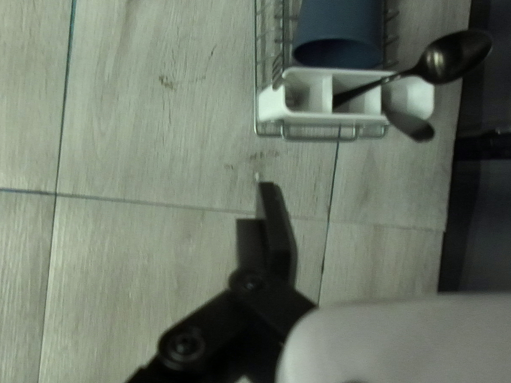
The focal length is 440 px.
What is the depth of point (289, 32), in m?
0.484
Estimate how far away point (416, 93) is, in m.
0.451
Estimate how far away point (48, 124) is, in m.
0.448
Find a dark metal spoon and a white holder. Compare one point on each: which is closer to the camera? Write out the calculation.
Dark metal spoon: pixel (459, 50), depth ≈ 36.1 cm
White holder: pixel (296, 103), depth ≈ 43.4 cm
Comparison: 36.1 < 43.4
Answer: dark metal spoon
